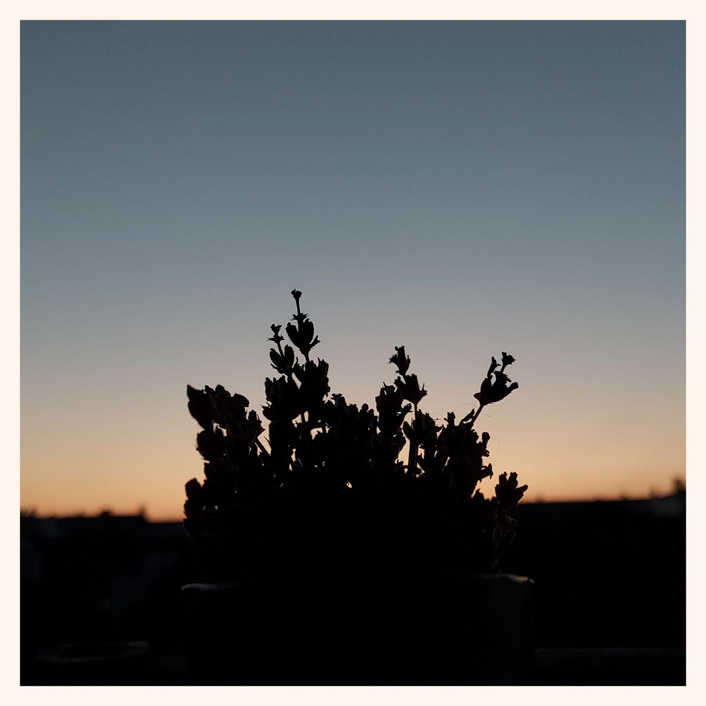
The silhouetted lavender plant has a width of 0.130 meters.
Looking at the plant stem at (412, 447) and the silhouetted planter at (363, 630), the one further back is the plant stem.
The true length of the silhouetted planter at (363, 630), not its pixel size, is 0.129 meters.
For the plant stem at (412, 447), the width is 0.003 meters.
